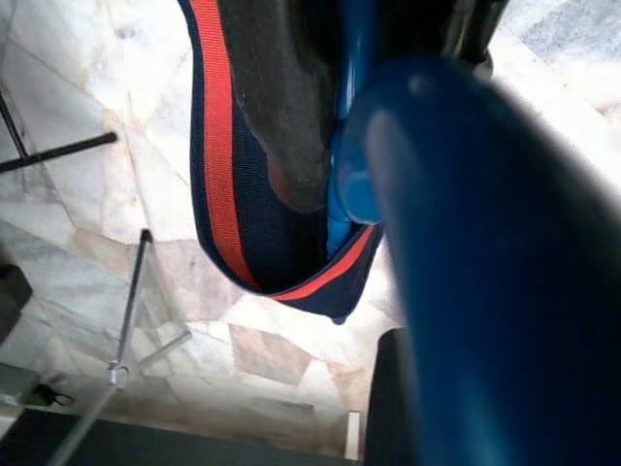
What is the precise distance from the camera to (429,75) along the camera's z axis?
65 mm

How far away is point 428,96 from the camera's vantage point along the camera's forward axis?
0.203 ft

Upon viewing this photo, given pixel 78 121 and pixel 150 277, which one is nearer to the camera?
pixel 78 121

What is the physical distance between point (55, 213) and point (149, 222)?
270 mm

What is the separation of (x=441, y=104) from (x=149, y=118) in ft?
3.005

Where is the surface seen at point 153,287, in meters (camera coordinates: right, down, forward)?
(-0.480, 0.151, 1.176)

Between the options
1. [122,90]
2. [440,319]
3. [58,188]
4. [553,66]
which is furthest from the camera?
[58,188]

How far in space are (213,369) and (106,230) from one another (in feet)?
2.091

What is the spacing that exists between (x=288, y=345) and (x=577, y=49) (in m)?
1.049

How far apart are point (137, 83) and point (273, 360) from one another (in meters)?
0.934

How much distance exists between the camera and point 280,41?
0.063 meters

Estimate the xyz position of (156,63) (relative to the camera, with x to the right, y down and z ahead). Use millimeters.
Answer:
(-316, -358, 785)

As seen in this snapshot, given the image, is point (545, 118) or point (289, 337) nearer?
point (545, 118)

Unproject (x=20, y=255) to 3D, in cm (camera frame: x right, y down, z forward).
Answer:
(-88.5, 5.3, 116.5)

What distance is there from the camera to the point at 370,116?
7.3 cm

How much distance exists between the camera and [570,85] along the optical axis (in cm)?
70.5

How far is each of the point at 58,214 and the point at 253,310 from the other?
1.981 feet

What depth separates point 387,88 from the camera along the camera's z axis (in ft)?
0.228

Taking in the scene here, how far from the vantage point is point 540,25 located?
655mm

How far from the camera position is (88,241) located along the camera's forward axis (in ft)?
3.597

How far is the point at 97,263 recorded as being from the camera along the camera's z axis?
1.150 meters

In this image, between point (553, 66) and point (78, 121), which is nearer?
point (553, 66)

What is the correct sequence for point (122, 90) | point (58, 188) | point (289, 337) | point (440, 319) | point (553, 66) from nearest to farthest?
point (440, 319) < point (553, 66) < point (122, 90) < point (58, 188) < point (289, 337)
